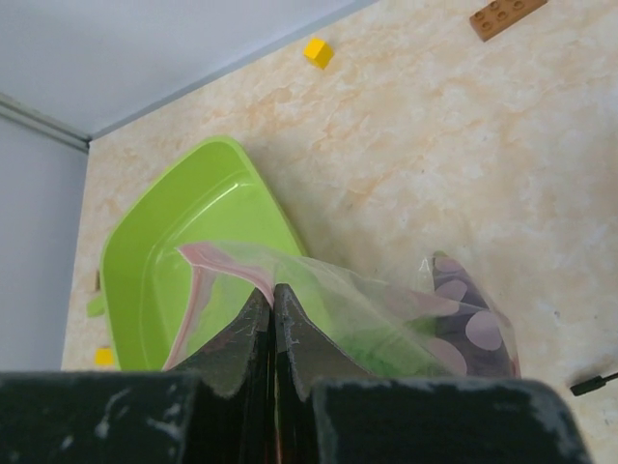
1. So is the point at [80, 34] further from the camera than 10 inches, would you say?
yep
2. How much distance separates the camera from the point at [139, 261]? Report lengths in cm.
59.1 centimeters
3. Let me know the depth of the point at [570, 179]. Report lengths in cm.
37.4 centimeters
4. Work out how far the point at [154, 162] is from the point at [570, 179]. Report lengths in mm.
581 millimeters
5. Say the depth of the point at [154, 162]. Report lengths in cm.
68.5 centimeters
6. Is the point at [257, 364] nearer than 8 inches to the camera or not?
yep
